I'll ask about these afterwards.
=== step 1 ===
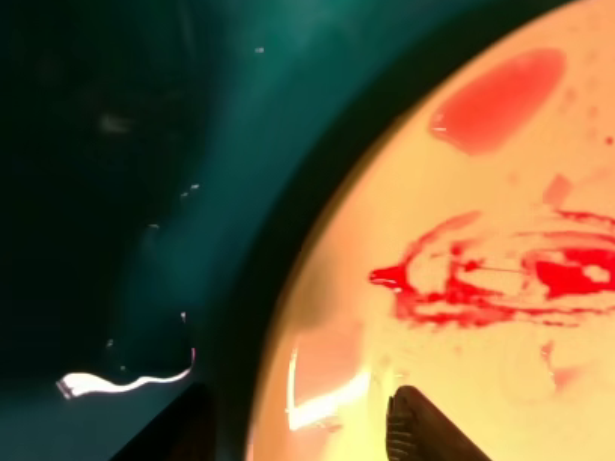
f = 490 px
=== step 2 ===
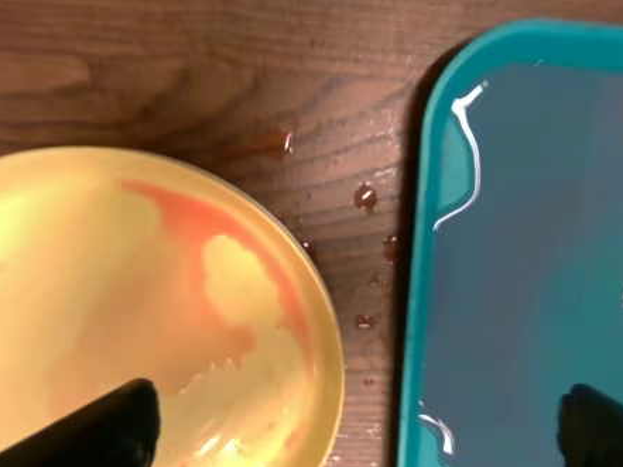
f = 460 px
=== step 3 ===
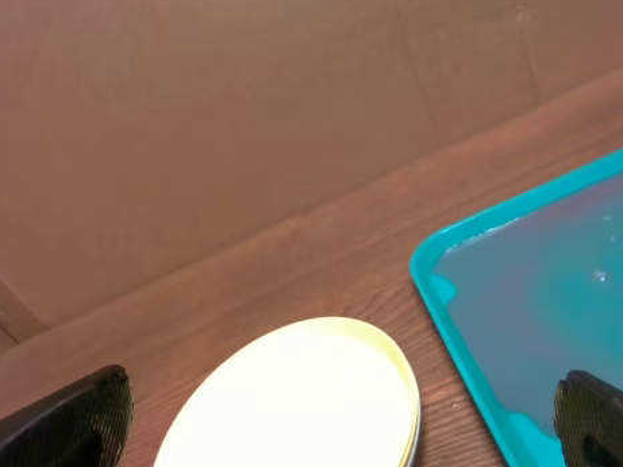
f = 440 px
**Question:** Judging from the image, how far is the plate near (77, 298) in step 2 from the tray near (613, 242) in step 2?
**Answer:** 0.246 m

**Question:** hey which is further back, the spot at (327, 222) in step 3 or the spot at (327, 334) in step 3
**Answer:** the spot at (327, 222) in step 3

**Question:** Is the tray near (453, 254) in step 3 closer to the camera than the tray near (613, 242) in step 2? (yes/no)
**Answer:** no

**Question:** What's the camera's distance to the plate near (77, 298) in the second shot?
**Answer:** 0.203 m

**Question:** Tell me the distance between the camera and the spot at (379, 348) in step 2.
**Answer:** 0.216 m

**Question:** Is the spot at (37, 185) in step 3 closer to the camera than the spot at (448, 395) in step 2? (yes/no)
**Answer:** no

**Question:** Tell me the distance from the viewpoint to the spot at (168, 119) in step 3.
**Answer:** 0.573 m

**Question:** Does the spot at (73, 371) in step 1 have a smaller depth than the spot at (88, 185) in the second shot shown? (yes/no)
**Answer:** yes

